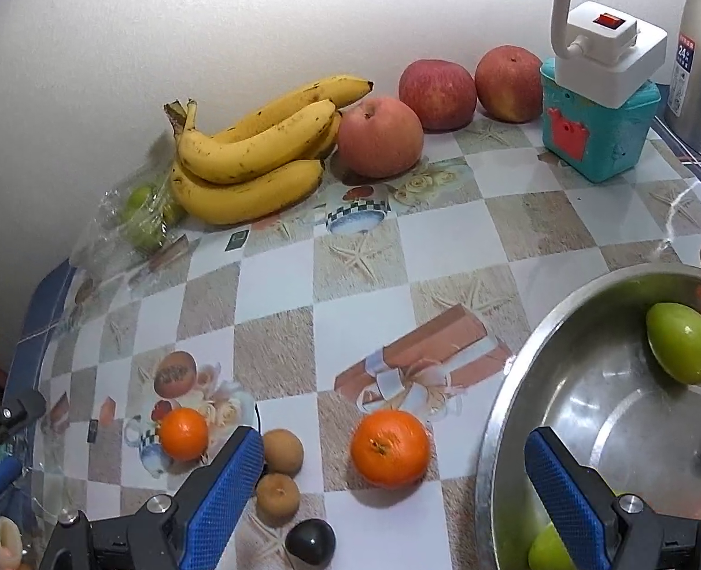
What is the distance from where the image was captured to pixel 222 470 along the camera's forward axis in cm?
8.3

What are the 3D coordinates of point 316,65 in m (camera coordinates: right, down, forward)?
(-0.044, -0.242, 0.335)

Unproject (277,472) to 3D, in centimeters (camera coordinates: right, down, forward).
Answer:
(-4.4, 10.3, 17.6)

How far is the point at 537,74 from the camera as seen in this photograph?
25.1 centimetres

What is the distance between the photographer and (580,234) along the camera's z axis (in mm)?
206

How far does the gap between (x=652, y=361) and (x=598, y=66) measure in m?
0.179

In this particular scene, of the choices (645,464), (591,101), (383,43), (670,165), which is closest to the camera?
(645,464)

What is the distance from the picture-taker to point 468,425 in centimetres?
17.0

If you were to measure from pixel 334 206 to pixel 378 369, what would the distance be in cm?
14.9

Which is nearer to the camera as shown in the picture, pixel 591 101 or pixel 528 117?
pixel 591 101

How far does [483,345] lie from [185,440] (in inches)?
7.67

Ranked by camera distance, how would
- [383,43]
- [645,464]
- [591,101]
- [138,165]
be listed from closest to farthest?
1. [645,464]
2. [591,101]
3. [383,43]
4. [138,165]

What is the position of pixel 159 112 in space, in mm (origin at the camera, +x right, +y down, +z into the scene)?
(-245, -225, 367)

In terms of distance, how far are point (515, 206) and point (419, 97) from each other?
138 mm

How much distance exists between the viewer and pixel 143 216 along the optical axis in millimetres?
336

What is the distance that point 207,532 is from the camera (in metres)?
0.064

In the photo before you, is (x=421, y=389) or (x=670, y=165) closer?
(x=421, y=389)

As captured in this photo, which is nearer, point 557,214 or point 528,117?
point 557,214

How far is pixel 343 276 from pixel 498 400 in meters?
0.139

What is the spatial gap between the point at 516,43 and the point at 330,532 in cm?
46.8

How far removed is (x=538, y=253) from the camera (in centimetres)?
20.8

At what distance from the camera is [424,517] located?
0.150 metres

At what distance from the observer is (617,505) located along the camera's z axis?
0.174 ft
